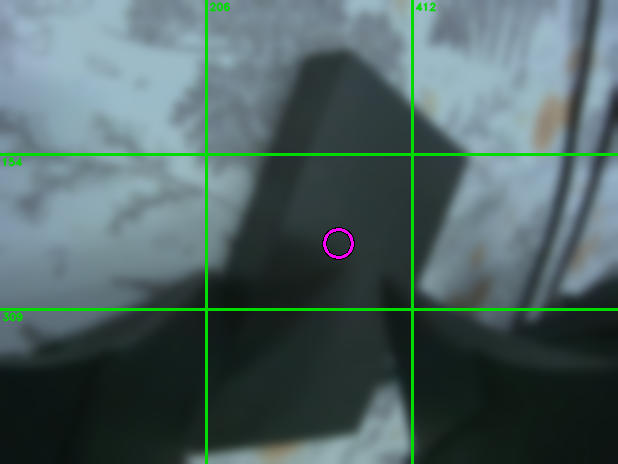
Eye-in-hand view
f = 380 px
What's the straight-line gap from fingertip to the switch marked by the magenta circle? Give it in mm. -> The separation between the fingertips and the switch marked by the magenta circle measures 22 mm.
